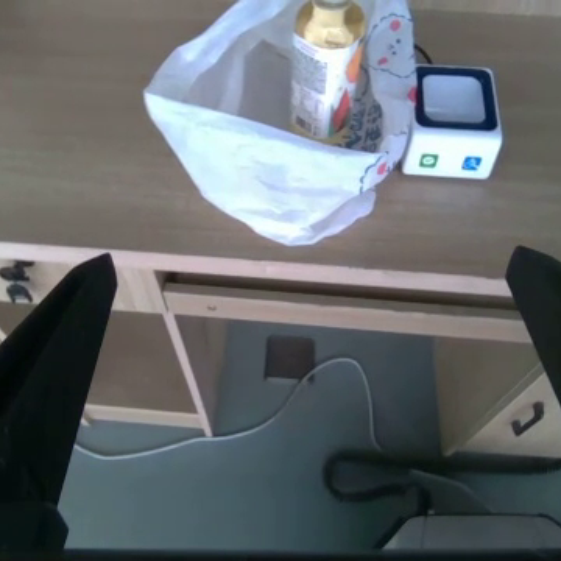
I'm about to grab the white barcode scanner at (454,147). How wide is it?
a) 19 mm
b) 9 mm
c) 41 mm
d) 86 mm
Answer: d
